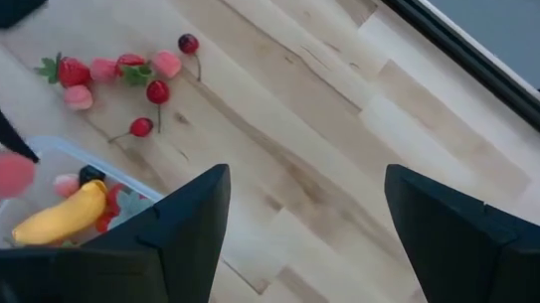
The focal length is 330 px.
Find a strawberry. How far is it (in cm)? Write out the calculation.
Position in the image: (65, 70)
Opposite edges: (60, 82), (68, 58)
Apparent span = √((68 − 60)² + (82 − 58)²) = 25 px
Real span ≈ 2.8 cm
Depth = focal length × real span / apparent span = 330 × 2.8 / 25 = 37.0 cm
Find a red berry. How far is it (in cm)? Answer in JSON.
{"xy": [189, 43], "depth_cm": 37.2}
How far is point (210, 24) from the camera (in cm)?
39.6
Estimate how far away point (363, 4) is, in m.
0.41
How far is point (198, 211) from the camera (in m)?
0.07
